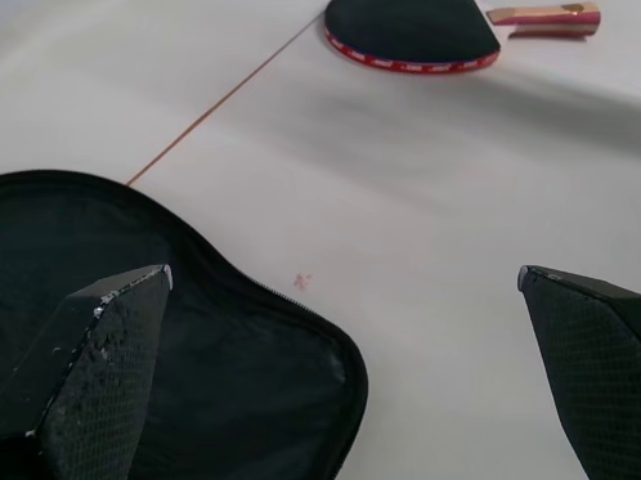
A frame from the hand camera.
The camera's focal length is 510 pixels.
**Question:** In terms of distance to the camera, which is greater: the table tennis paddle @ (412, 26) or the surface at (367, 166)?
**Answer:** the table tennis paddle @ (412, 26)

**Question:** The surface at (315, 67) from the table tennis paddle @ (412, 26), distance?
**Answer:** 10.3 centimetres

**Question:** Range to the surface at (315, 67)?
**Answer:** 43.0 centimetres

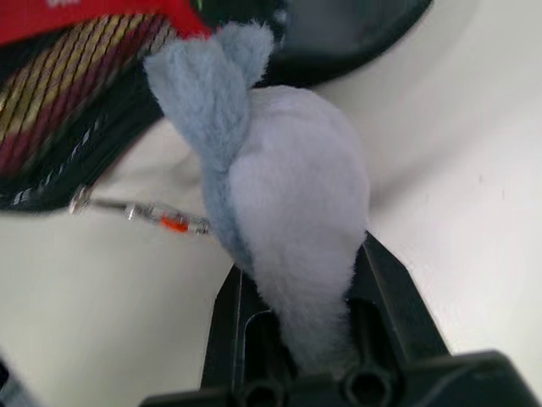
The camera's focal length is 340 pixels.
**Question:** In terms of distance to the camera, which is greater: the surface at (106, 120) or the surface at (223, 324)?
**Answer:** the surface at (106, 120)

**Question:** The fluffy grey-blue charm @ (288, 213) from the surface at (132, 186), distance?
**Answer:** 11.8 centimetres

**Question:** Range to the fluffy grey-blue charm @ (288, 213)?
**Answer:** 6.0 centimetres

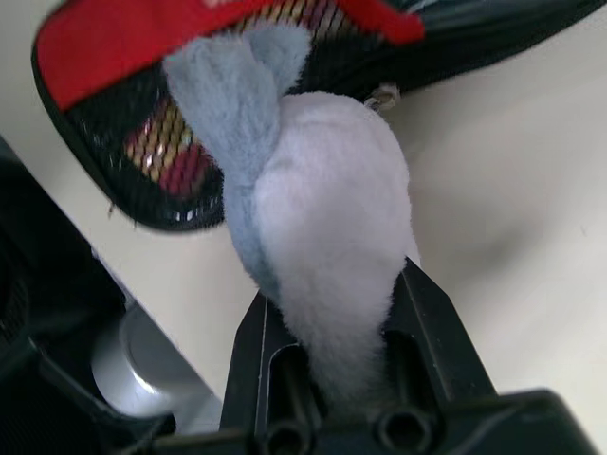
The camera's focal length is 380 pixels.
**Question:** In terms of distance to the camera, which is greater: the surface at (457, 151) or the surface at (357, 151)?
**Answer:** the surface at (457, 151)

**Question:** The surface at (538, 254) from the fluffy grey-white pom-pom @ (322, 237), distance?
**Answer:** 12.2 centimetres

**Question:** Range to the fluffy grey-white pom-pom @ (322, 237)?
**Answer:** 6.2 centimetres

